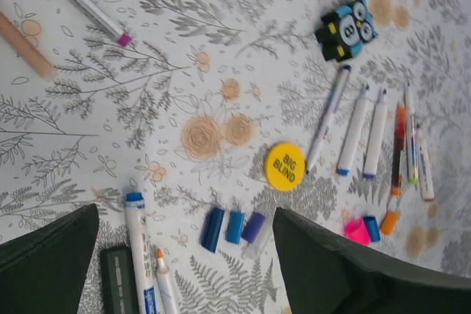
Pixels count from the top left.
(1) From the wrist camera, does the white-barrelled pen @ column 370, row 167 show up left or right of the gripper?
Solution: right
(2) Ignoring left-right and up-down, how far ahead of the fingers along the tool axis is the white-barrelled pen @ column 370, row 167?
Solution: 16.8 cm
